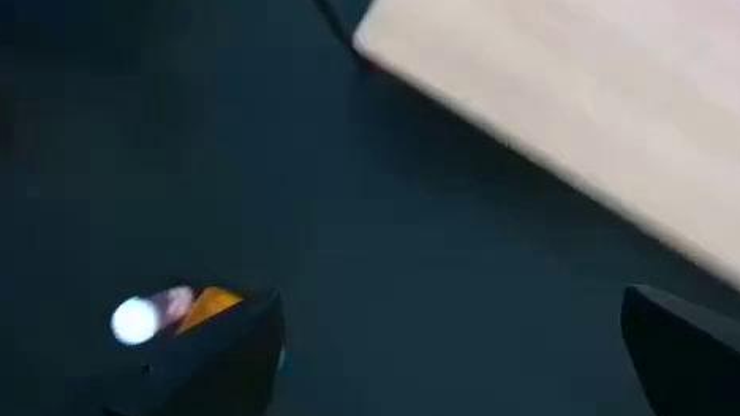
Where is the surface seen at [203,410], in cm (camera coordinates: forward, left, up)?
(7.6, 2.4, -2.9)

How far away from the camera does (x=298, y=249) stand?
1.245ft

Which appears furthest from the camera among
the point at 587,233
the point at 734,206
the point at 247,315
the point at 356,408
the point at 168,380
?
the point at 356,408

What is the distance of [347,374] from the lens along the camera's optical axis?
37.7 centimetres

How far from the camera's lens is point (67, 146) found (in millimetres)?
403

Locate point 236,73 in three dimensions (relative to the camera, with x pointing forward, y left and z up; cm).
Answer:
(38.3, 9.5, 9.6)

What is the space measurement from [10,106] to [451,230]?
1.113 ft

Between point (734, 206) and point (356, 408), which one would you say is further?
point (356, 408)

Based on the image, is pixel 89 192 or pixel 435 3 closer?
pixel 435 3

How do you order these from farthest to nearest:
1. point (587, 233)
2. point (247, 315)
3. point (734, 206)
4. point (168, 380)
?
1. point (587, 233)
2. point (734, 206)
3. point (247, 315)
4. point (168, 380)

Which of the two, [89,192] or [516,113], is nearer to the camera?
[516,113]

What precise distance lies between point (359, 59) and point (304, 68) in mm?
40

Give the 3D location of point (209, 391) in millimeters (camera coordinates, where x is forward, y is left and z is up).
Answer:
(78, 24, -27)

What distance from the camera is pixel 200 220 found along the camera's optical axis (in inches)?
15.34

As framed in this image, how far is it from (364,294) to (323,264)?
0.121 ft

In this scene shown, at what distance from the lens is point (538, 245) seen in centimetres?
35.4

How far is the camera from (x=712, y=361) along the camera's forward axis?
74 millimetres

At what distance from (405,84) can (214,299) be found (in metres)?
0.204

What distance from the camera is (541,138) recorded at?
30.9 cm

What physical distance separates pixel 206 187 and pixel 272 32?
12.1 centimetres

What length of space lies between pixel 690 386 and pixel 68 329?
436 millimetres

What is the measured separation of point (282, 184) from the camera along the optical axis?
0.380 meters

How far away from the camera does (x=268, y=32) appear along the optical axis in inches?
14.90
